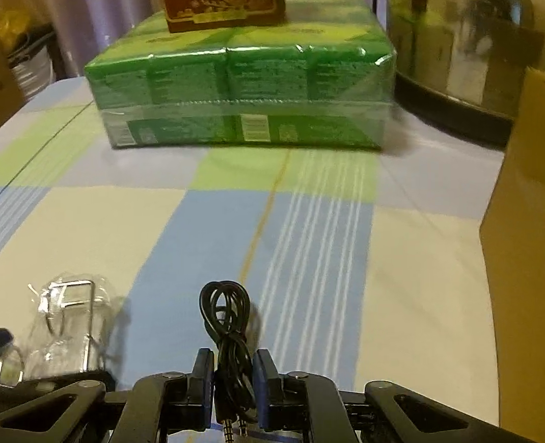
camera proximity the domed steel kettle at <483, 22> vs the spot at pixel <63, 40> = domed steel kettle at <483, 22>
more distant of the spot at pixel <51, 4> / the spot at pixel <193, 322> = spot at pixel <51, 4>
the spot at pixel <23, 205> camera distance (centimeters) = 30
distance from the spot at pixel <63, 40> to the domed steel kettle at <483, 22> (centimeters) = 139
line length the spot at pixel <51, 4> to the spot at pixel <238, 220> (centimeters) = 138
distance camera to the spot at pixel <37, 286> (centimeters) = 23
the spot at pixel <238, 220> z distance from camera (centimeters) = 27
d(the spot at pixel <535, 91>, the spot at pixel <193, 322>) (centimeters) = 23
